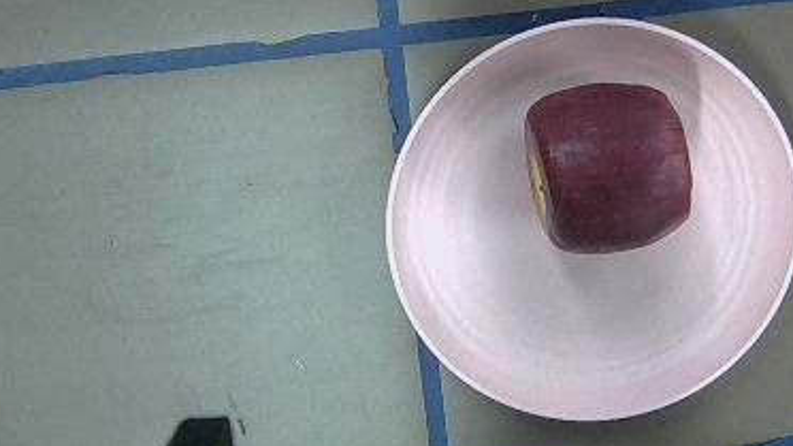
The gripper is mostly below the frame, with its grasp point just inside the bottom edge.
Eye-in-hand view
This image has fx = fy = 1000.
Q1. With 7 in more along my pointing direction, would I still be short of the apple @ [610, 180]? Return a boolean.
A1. true

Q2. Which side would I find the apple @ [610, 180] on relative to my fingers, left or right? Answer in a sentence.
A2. Relative to the gripper, the apple @ [610, 180] is on the right.

